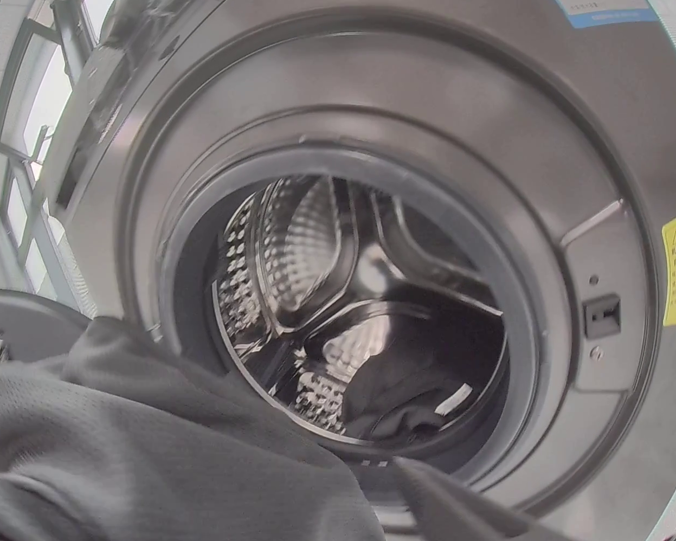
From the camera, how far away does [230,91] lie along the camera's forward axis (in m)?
0.158

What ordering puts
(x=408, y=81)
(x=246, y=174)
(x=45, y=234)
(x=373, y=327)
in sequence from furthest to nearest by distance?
(x=45, y=234)
(x=373, y=327)
(x=246, y=174)
(x=408, y=81)

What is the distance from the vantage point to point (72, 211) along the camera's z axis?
0.251 m

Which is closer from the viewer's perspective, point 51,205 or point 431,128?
point 431,128

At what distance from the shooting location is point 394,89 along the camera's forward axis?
0.438 ft

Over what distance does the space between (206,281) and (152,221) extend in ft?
0.273

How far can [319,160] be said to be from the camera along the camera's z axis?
0.152m

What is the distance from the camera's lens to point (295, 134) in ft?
0.514

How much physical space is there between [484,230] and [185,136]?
202 mm

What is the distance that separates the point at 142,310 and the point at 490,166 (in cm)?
33.1

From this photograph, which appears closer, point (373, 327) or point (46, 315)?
point (46, 315)

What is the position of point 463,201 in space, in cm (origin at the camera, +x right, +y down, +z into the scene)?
(6.2, -3.5, 13.7)

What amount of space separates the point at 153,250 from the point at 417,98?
0.785 ft

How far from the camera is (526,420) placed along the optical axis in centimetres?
14.9

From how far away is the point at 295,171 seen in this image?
0.157 meters

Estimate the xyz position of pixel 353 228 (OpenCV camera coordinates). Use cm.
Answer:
(2.4, -6.6, 44.9)

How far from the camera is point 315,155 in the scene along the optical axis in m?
0.152

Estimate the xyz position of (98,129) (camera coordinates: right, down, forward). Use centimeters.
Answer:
(-21.1, -14.3, 19.2)

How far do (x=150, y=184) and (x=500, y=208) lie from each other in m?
0.249

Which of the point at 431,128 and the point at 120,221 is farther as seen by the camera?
the point at 120,221

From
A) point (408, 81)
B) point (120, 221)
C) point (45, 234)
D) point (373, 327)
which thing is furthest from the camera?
point (45, 234)

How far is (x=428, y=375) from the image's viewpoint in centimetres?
27.7

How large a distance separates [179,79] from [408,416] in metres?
0.319
